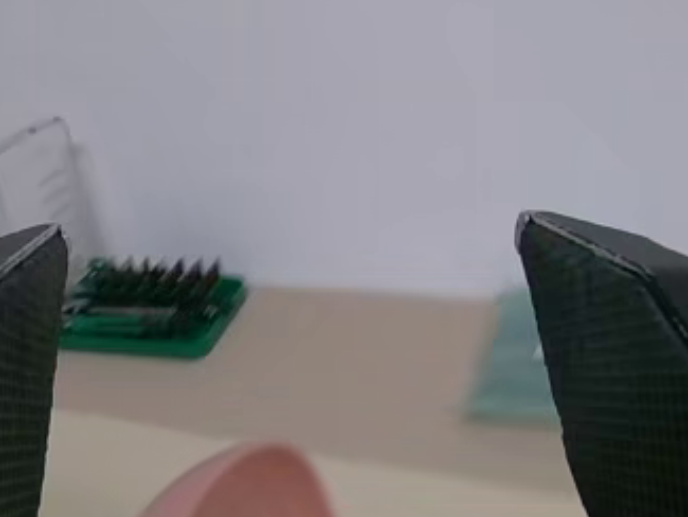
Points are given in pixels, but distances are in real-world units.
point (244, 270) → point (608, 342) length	648 millimeters
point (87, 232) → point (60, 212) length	36 millimeters
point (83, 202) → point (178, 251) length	98 millimeters
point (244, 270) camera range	723 millimeters
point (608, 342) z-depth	85 millimeters
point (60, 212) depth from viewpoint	708 millimeters
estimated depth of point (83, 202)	728 millimeters
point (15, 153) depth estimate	677 millimeters
